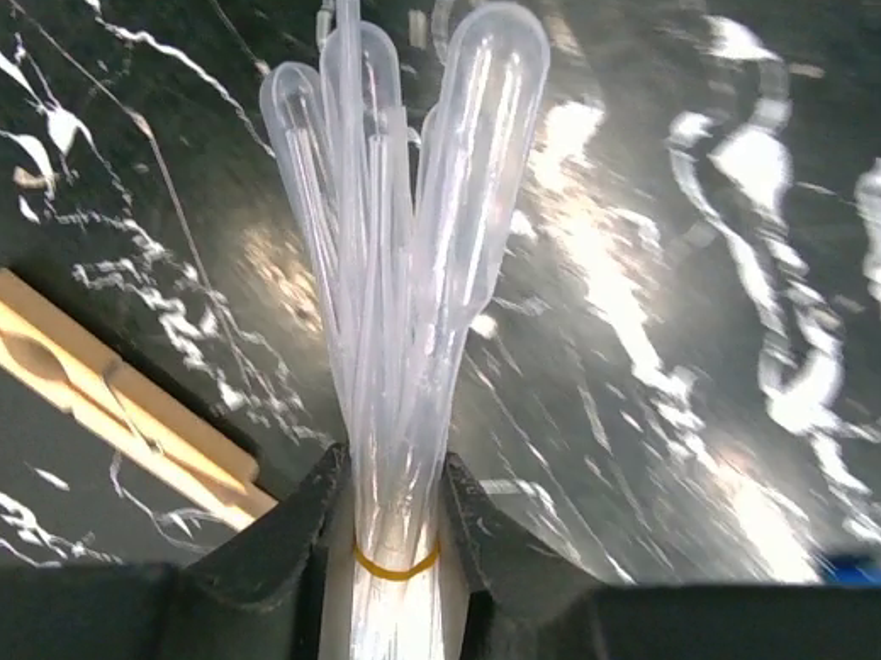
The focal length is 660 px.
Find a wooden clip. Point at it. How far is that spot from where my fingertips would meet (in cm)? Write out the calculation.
Where the fingertips would meet: pixel (401, 463), depth ≈ 14.9 cm
Wooden clip: pixel (2, 316), depth ≈ 16.9 cm
Ahead = object depth - fingertip depth = 16.9 - 14.9 = 2.0 cm
Right of the fingertips ≈ -10.3 cm
Down from the fingertips ≈ -3.5 cm
Straight-line distance = √(ahead² + right² + down²) = √(2.0² + (-10.3)² + (-3.5)²) = 11.1 cm
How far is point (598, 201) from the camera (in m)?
0.17
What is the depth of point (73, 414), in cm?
18.2
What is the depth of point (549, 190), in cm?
16.9
